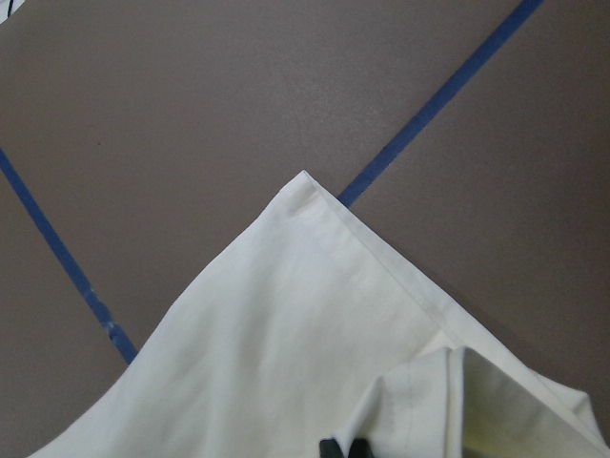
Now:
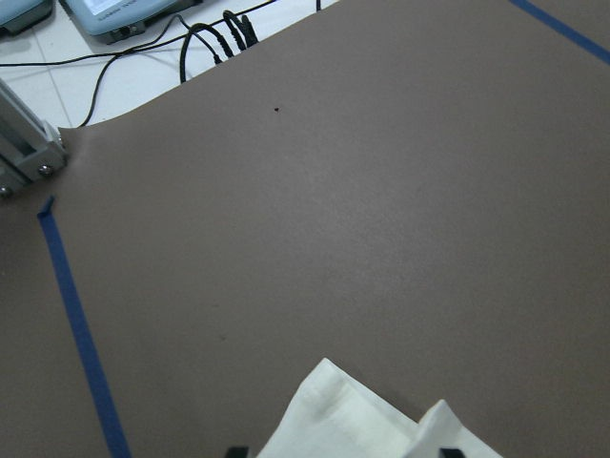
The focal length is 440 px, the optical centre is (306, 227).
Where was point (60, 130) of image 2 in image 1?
out of view
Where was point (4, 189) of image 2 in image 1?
out of view
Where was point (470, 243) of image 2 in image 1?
[258, 23]
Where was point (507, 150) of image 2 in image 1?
out of view
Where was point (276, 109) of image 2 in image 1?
out of view
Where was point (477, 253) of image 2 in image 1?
[263, 28]
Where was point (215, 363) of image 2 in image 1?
[98, 161]
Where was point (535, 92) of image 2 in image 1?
out of view
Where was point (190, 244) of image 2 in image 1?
[70, 93]
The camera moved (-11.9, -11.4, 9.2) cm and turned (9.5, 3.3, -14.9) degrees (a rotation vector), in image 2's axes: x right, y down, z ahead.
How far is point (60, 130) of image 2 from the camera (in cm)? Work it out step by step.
Same point in image 1: out of view, so can't triangulate
Estimated depth ≈ 33.8 cm
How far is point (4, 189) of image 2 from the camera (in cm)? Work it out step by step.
Same point in image 1: out of view, so can't triangulate
Estimated depth ≈ 32.0 cm
